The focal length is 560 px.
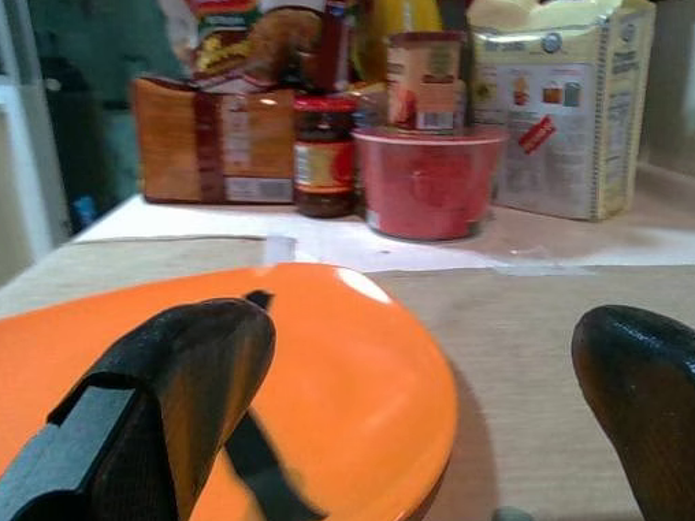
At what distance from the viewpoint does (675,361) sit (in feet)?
0.239

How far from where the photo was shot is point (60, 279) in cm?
36.7

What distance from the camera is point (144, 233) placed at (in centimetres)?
46.7

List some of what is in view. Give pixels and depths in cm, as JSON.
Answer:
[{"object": "plate", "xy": [338, 384], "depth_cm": 22.7}]

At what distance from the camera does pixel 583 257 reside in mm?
407

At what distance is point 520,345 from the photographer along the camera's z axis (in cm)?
27.4

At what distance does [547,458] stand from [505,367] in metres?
0.065

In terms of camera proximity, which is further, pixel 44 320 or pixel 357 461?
pixel 44 320

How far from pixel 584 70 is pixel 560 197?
0.112 m

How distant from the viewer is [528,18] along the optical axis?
49.4 cm

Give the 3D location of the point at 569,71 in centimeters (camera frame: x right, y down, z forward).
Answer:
(18.3, -15.5, 45.4)

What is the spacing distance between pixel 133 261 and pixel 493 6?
1.279ft

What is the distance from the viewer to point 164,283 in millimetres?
322

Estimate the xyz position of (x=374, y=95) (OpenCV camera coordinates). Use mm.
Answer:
(26, -157, 536)

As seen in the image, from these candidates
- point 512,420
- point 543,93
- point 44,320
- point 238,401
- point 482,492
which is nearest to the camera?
point 238,401

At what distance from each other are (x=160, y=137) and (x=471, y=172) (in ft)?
0.993

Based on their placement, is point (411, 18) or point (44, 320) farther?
point (411, 18)

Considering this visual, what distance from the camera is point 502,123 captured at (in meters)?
0.520
